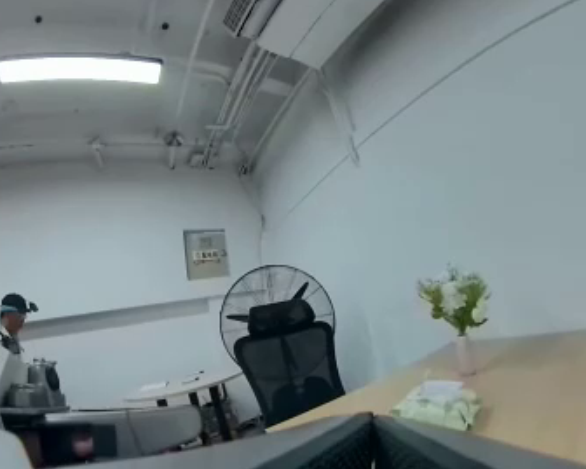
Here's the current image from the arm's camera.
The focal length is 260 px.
Input: Calculate the distance from the surface at (222, 377) to the surface at (340, 356).
1. 0.28 meters
2. 0.93 meters
3. 0.51 meters
Output: 2
Input: whether the surface at (340, 356) is farther from the viewer than the surface at (262, 220)
1. Yes
2. No
Output: 2
Input: When you look at this photo, can you tell me which of the two, the surface at (527, 201) or the surface at (543, 349), is positioned farther away from the camera that took it?
1. the surface at (543, 349)
2. the surface at (527, 201)
Output: 2
Input: camera to the surface at (579, 325) distance pls
1. 1.18 meters
2. 0.55 meters
Output: 2
